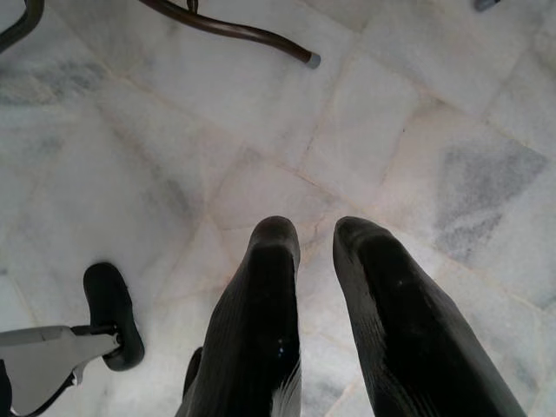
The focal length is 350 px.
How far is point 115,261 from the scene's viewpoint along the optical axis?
25.78 inches

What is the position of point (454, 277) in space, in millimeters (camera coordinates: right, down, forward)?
(323, 130, 645)

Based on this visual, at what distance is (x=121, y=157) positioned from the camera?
2.192 ft

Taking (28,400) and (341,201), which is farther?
(341,201)

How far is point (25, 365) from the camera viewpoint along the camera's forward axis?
1.264ft

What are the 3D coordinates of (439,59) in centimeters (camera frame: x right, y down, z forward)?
(30.9, -28.6, 67.4)

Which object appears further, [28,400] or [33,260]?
[33,260]

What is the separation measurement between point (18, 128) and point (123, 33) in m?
0.276

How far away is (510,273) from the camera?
0.644 m

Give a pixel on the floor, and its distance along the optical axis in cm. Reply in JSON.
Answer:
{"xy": [418, 130], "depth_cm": 66.4}

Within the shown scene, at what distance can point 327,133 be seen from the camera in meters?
0.665

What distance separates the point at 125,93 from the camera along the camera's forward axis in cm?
67.7

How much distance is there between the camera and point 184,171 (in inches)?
26.12

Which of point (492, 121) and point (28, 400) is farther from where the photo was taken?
point (492, 121)

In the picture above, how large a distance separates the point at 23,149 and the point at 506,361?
0.989 metres

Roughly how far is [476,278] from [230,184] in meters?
0.487

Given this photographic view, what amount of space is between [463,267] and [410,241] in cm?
10.8

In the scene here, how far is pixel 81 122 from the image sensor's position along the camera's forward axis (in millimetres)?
675
